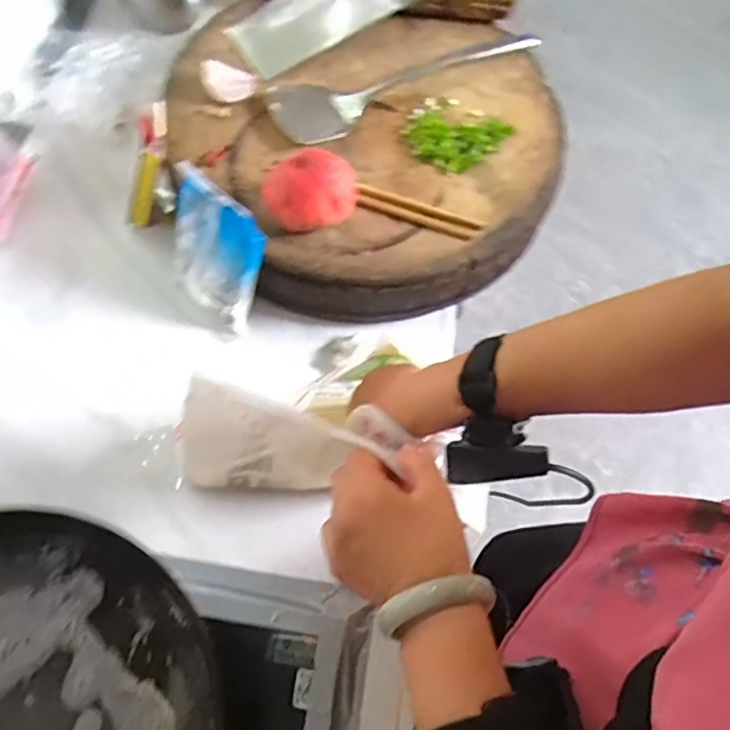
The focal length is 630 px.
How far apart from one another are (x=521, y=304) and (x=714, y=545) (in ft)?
4.33

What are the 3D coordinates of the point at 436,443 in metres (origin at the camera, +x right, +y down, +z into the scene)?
(0.055, 0.061, 0.483)

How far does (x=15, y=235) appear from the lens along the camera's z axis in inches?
29.29

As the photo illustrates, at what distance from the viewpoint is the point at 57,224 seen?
2.493ft

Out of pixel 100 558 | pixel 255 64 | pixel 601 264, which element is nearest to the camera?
pixel 100 558

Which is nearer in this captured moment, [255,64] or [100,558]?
[100,558]

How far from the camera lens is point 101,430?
65.4 centimetres

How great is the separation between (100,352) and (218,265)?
16.7cm

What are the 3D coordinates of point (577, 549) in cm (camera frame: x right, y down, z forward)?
(17.2, 15.0, 51.0)

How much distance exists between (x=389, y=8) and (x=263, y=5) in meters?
0.19

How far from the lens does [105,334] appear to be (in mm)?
702

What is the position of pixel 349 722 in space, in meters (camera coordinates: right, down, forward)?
(-0.013, 0.309, 0.542)

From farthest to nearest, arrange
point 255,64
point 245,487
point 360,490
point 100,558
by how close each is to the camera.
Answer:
1. point 255,64
2. point 245,487
3. point 100,558
4. point 360,490

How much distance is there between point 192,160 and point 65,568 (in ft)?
1.45

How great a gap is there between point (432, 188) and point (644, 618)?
1.584 ft

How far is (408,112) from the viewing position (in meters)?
0.76

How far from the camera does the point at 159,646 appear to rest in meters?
0.46

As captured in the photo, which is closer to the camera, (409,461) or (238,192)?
(409,461)

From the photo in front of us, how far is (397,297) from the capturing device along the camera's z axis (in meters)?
0.69

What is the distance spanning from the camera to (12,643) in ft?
1.50

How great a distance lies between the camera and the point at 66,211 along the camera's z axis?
0.77m

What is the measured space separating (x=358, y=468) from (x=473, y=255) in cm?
36.3

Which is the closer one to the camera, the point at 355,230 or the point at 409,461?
the point at 409,461
